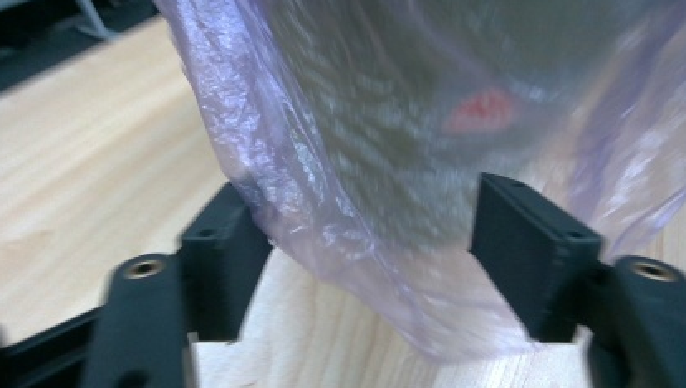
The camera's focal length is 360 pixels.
Q1. The point at <73, 128> and the point at <153, 305>: which one is nearer to the camera?
A1. It looks like the point at <153, 305> is nearer.

Q2. The point at <388, 357> and the point at <103, 128>: which one is nearer to the camera?
A2. It looks like the point at <388, 357> is nearer.

Q3. What depth would a depth sensor at the camera report for the point at <68, 161>, in cm?
A3. About 26.8 cm from the camera.

Q4. distance camera the point at <43, 126>
Answer in cm.
A4. I'd say 29.4 cm.

Q5. Could you estimate how far the point at <75, 125> is from the camera, in cm?
A5. The camera is 29.6 cm from the point at <75, 125>.

Q6. Measure how far the point at <43, 126> and the point at <153, 305> are from each other. Answer in cm.
A6. 32.6 cm or so.

Q7. Between the point at <73, 128> and the point at <68, 161>, how far is it, in cm?
A7. My estimate is 4.1 cm.

